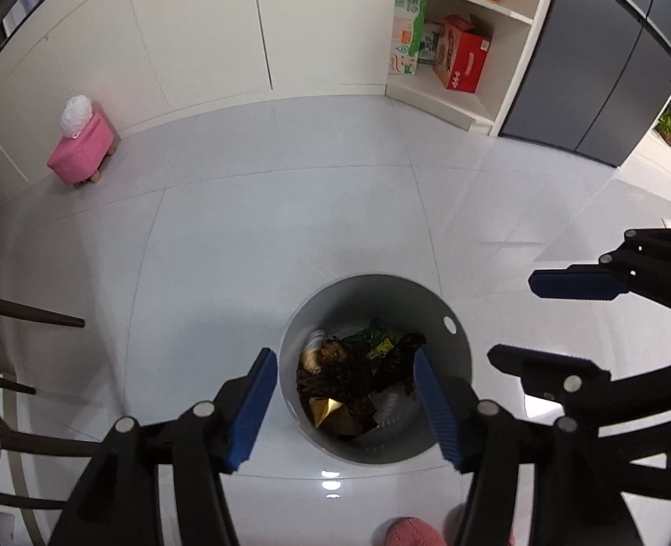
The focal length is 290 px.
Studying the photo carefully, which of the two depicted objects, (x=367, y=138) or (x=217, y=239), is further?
(x=367, y=138)

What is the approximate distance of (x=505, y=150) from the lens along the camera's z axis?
82.4cm

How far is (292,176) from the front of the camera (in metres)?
0.76

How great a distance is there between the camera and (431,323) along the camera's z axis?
0.37m

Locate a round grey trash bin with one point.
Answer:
[437,348]

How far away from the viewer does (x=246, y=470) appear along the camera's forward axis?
18.19 inches

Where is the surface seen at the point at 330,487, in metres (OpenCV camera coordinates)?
(-0.013, 0.418, 0.447)

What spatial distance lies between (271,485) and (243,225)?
1.999ft

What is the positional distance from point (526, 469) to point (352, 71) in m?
1.31

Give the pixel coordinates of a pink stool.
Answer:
(82, 152)

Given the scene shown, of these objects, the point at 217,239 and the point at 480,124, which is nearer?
the point at 217,239

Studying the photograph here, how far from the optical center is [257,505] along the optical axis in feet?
1.41

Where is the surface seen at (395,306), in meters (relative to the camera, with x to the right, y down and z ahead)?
(0.088, 0.050, 0.415)

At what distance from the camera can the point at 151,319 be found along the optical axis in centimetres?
60.1

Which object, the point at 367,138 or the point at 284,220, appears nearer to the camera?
the point at 284,220

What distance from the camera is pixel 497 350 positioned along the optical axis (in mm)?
107

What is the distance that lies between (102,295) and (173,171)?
0.46 meters

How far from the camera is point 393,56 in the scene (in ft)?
2.76

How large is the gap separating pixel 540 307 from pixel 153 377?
3.140 ft
